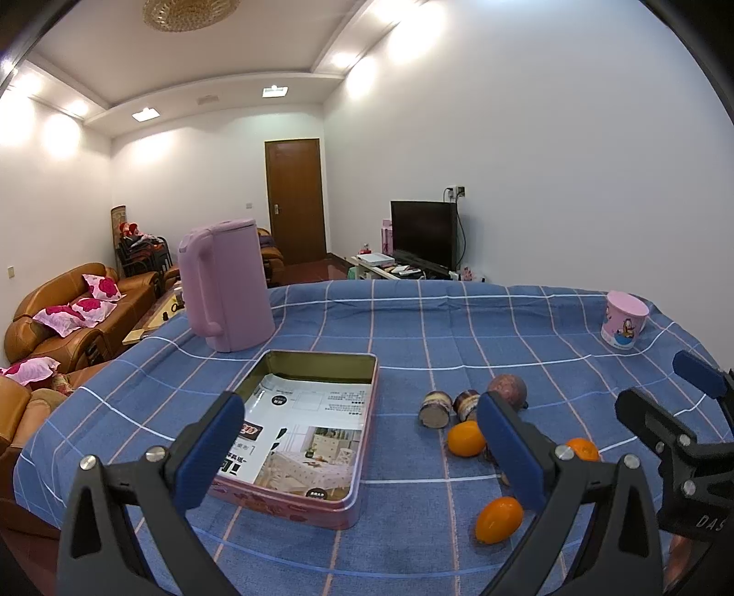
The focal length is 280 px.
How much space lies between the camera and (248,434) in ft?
0.880

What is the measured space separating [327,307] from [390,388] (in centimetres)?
24.2

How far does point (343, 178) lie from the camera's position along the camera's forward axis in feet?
11.394

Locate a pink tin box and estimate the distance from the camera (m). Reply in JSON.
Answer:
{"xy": [363, 440], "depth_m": 0.215}

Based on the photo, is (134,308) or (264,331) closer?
(264,331)

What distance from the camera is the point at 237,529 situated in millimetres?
164

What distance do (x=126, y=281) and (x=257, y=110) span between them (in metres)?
3.160

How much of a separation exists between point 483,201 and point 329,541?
5.770ft

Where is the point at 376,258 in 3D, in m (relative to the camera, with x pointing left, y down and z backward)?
(-0.149, -0.460, -2.333)

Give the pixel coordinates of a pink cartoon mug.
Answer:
[623,320]

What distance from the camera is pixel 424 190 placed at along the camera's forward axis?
2009 millimetres

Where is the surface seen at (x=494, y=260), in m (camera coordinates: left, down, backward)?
(-0.812, -0.320, -1.527)

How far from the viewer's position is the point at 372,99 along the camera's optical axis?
7.582ft

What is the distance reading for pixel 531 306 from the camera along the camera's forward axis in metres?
0.472

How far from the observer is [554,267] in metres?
1.125

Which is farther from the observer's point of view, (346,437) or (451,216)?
(451,216)

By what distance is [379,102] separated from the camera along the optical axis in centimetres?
221.3

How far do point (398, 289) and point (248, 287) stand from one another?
276 millimetres

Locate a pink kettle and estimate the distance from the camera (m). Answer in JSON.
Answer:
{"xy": [225, 284], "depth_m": 0.413}
